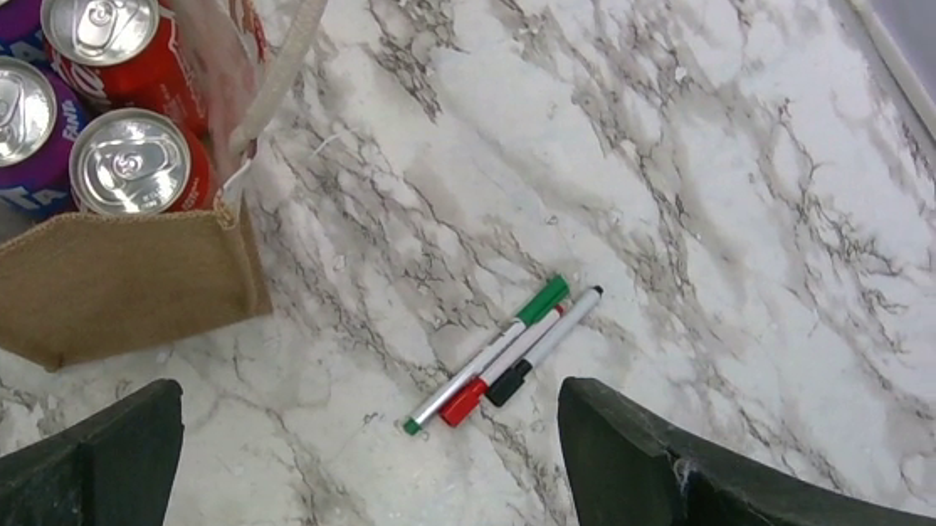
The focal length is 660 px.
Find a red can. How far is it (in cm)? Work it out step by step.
Location: (116, 52)
Opposite edges: (63, 77), (176, 37)
Span in pixels = √((176 − 63)² + (77 − 37)²) = 120 px
Actual span ≈ 5.7 cm
Depth = focal length × actual span ÷ span in pixels = 660 × 5.7 ÷ 120 = 31.4 cm
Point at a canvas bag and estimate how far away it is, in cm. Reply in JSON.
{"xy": [86, 288], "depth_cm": 30.5}
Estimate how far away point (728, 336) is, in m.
0.44
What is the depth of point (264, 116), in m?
0.26
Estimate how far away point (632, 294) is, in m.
0.44
